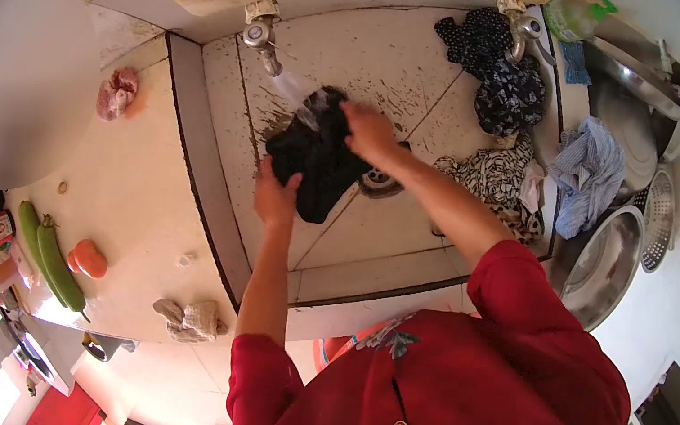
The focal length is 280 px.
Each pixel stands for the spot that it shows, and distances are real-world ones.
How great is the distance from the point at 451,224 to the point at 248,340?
304 millimetres

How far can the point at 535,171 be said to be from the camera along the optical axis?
46.4cm

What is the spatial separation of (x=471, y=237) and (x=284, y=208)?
0.300 m

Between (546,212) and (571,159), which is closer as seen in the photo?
(571,159)

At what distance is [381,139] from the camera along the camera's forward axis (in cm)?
42.4

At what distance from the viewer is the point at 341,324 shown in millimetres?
521

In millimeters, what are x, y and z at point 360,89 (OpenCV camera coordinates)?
(39, -237, 496)

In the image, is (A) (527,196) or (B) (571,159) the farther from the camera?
(A) (527,196)

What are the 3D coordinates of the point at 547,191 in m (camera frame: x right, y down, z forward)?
(0.449, -0.050, 0.471)

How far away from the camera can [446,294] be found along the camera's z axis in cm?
47.0

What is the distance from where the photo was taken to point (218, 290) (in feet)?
1.568

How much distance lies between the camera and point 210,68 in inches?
18.14

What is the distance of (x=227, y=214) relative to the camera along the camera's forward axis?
0.555m

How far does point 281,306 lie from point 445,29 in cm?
59.7

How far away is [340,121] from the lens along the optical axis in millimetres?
507

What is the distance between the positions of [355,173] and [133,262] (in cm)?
51.2

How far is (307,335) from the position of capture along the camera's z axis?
53.7cm

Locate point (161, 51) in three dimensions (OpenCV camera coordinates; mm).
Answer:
(-296, -274, 331)

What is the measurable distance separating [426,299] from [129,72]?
2.224ft

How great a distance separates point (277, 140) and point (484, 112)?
0.419 metres
